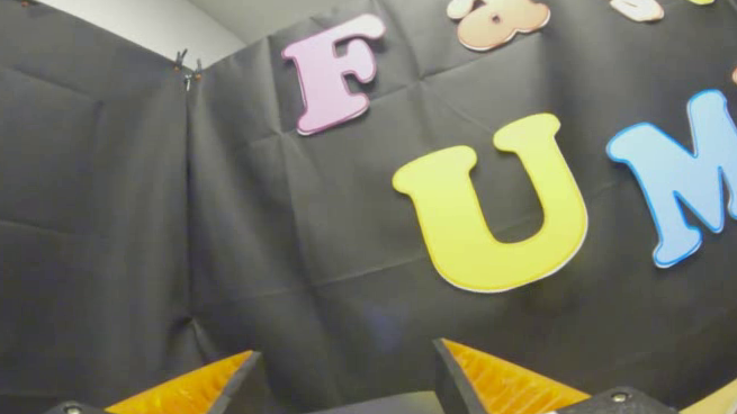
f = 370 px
| closer to viewer the point at (502, 150) vs the point at (241, 15) | The point at (502, 150) |
| the point at (611, 315) ↔ the point at (500, 129) distance | 18.3 in |
| spatial distance the point at (502, 150) to the point at (327, 171) | 14.3 in |
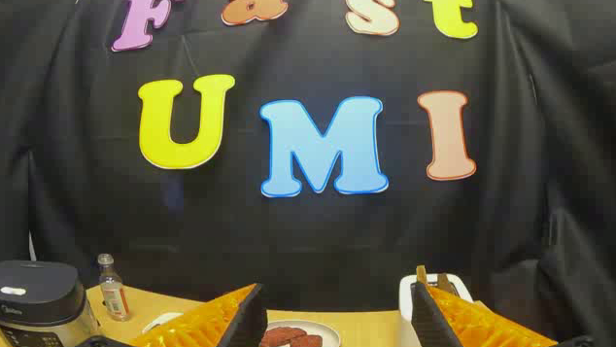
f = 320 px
| the point at (388, 344) ↔ the point at (424, 31) distance | 40.8 in |
| spatial distance the point at (139, 207) to the point at (92, 273) | 12.9 in |
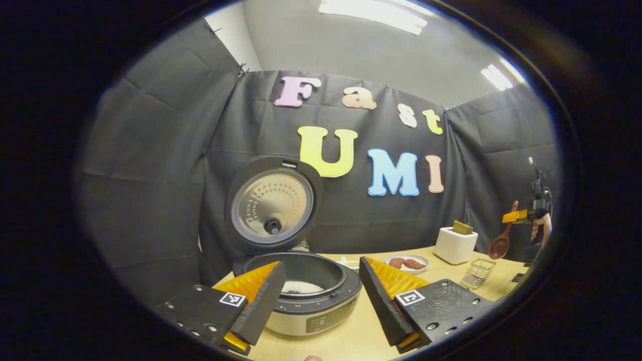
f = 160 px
| the point at (410, 196) ↔ the point at (308, 124) distance | 33.0 in |
| spatial distance the point at (202, 265) to the point at (247, 86) | 52.4 in |
